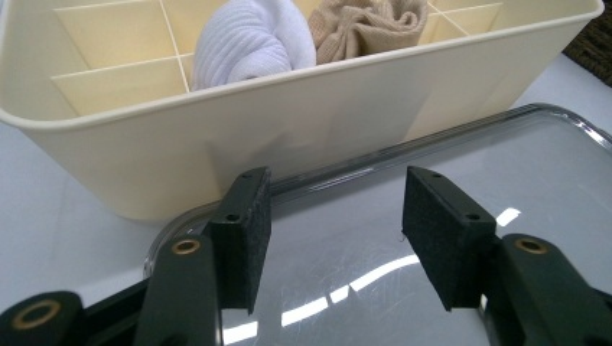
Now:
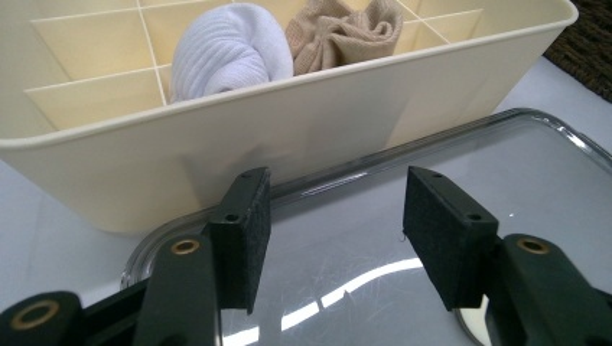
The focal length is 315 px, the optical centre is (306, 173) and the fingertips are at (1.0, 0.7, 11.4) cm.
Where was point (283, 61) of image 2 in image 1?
[306, 50]
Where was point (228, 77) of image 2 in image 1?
[253, 65]
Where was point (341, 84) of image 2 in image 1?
[366, 73]
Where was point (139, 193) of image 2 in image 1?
[163, 180]
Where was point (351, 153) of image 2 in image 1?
[370, 145]
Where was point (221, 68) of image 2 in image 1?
[245, 56]
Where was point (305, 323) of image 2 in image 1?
[307, 320]
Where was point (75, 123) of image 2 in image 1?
[98, 109]
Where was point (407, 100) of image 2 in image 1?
[428, 92]
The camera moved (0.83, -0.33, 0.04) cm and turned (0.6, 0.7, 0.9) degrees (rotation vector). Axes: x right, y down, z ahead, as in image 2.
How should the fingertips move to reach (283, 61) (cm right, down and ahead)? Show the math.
Same point in image 1: (306, 50)
Lens distortion: small
Without the rotation = (306, 50) rotated by (-0.6, -0.7, -0.9) degrees = (300, 54)
Disparity in x = 300 - 283 = 17 px
Pixels from centre = 300 - 306 = -6 px
Depth = (focal length * move right - pixels from centre * move ahead) / disparity = (315 * 0.83 - (-6) * 0.04) / 17 = (261.45 - (-0.24)) / 17 = 261.69 / 17 = 15.4 cm
Right of the camera = (x - centre x) * depth / focal length = (283 - 306) * 15.4 / 315 = -1.1 cm
Down from the camera = (y - centre y) * depth / focal length = (61 - 173) * 15.4 / 315 = -5.5 cm
From the fingertips = (right, down, depth) - fingertips = (-1.1, -5.5, 15.4) - (1.0, 0.7, 11.4) = (-2.1, -6.2, 4.0) cm
Would closing now pinch that exact spot? no
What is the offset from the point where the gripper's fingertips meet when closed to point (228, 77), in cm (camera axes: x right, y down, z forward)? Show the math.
Same point in image 1: (253, 65)
Lens distortion: small
Without the rotation = (253, 65) rotated by (-0.6, -0.7, -0.9) degrees = (248, 69)
Disparity in x = 248 - 228 = 20 px
Pixels from centre = 248 - 306 = -58 px
Depth = (focal length * move right - pixels from centre * move ahead) / disparity = (315 * 0.83 - (-58) * 0.04) / 20 = (261.45 - (-2.32)) / 20 = 263.77 / 20 = 13.2 cm
Right of the camera = (x - centre x) * depth / focal length = (228 - 306) * 13.2 / 315 = -3.3 cm
Down from the camera = (y - centre y) * depth / focal length = (77 - 173) * 13.2 / 315 = -4.0 cm
From the fingertips = (right, down, depth) - fingertips = (-3.3, -4.0, 13.2) - (1.0, 0.7, 11.4) = (-4.3, -4.7, 1.8) cm
Would closing now pinch that exact spot? no
